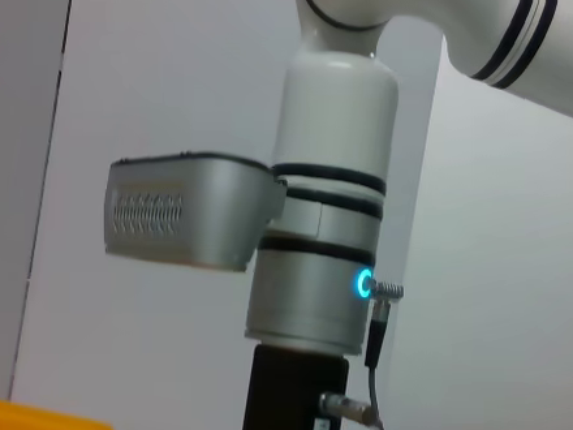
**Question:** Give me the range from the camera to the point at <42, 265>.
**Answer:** Approximately 86.3 centimetres.

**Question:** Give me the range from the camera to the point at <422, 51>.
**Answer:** Approximately 82.7 centimetres.

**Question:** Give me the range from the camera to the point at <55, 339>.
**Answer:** Approximately 85.5 centimetres.

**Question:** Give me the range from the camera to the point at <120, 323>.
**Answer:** Approximately 84.7 centimetres.

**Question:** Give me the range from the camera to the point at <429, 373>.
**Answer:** Approximately 264.3 centimetres.

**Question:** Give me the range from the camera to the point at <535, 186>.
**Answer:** Approximately 261.9 centimetres.

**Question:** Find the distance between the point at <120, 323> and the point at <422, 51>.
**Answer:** Best guess: 42.6 centimetres.

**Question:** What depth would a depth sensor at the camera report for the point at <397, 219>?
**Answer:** 81.8 centimetres or so.

